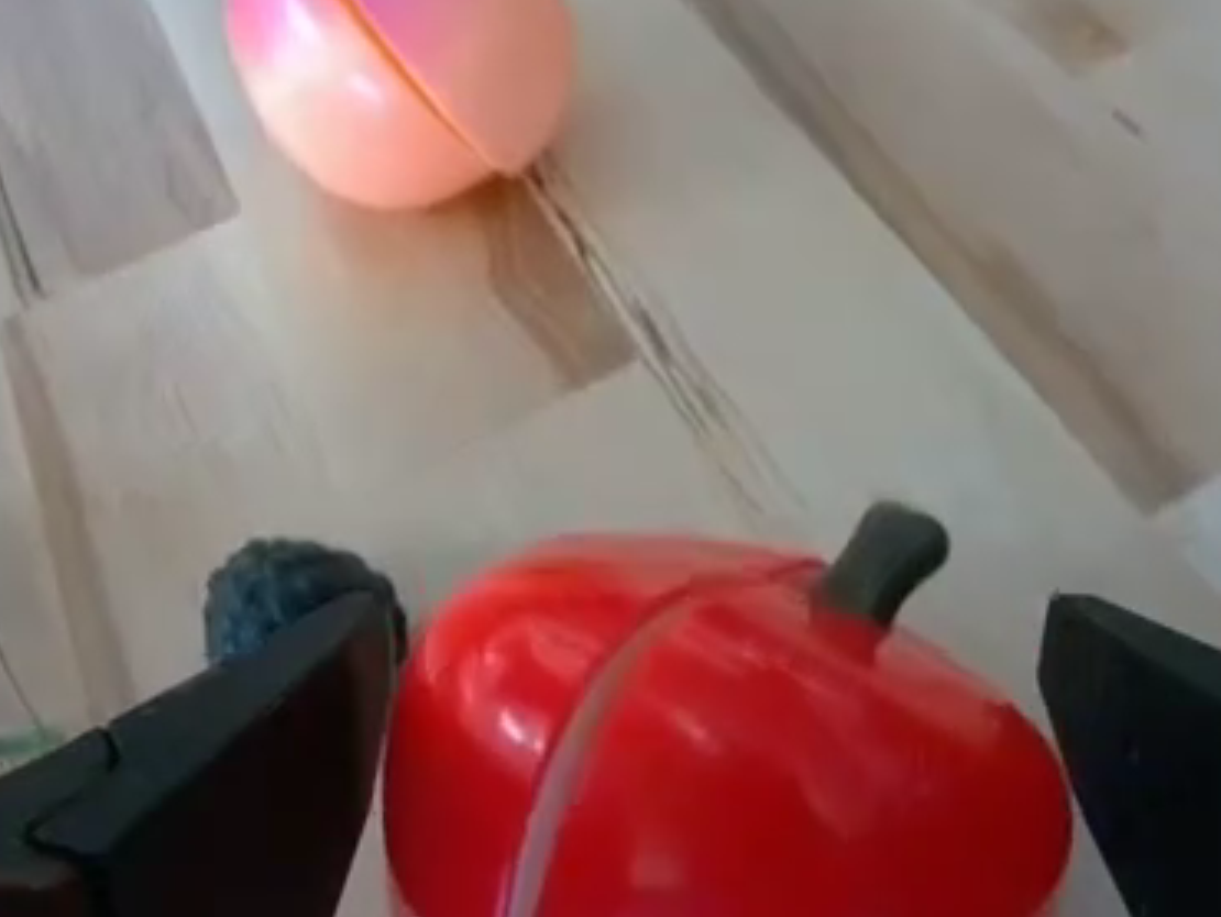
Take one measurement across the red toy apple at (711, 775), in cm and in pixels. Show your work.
Real span: about 5.5 cm
Edge pixels: (387, 775), (1060, 775)
Span in pixels = 1060 - 387 = 673 px
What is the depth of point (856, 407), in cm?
14.6
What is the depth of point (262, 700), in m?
0.079
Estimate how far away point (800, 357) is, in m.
0.152
